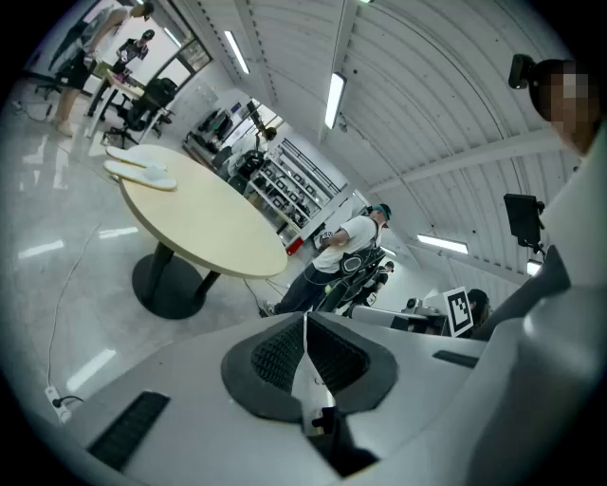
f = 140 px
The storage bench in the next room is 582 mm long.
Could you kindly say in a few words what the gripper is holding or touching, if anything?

Nothing that can be clearly seen.

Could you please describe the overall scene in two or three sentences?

This is a wide fisheye view of an indoor workspace with a ridged ceiling, strip lights and a shiny floor. A rounded table with a pair of flat, sole-shaped items on it stands to the left, and several people are around the room. Shelves, desks and other equipment can be seen in the background.

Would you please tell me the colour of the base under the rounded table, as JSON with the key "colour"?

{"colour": "black"}

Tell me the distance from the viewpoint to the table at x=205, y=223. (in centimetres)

48

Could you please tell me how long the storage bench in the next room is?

The storage bench in the next room is 582 mm long.

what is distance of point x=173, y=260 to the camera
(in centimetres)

99

